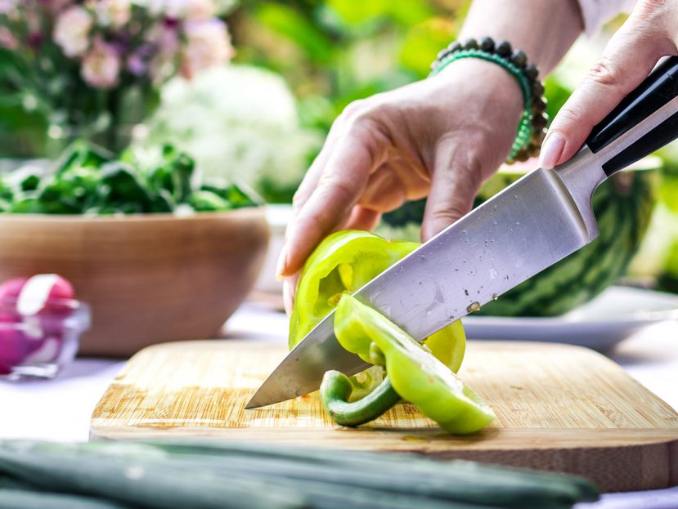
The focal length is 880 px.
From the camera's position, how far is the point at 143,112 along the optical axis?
2232 millimetres

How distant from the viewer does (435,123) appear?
4.25 ft

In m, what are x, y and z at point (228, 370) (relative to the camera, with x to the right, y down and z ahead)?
(-0.16, 0.17, 1.29)

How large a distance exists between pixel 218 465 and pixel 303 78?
4560 millimetres

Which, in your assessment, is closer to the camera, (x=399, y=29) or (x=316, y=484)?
(x=316, y=484)

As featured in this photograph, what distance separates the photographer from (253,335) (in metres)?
1.73

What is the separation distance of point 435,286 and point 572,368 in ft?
1.18

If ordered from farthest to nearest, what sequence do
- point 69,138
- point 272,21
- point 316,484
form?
point 272,21 → point 69,138 → point 316,484

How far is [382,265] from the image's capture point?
3.80 ft

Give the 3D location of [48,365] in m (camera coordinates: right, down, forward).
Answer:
(-0.45, 0.17, 1.37)

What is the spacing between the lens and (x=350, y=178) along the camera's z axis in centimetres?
124

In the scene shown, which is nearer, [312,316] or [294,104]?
[312,316]

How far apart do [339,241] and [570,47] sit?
682 mm

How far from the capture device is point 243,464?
69 centimetres

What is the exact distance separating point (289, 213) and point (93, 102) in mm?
574

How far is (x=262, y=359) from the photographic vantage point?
1.36 m

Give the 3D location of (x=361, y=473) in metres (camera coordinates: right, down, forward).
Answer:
(0.02, 0.17, 0.66)

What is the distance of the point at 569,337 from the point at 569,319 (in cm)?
10

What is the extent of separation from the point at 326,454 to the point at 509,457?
0.94 ft

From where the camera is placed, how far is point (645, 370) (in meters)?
1.50

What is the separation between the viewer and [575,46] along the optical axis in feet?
8.02

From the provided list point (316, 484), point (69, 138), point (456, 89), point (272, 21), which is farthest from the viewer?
point (272, 21)
